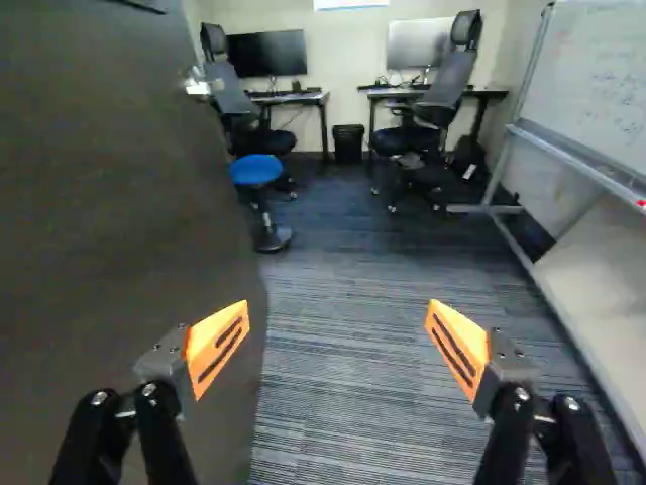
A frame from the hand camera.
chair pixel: (237, 96)
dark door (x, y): (120, 222)
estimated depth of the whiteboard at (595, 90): 0.90 meters
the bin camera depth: 2.80 meters
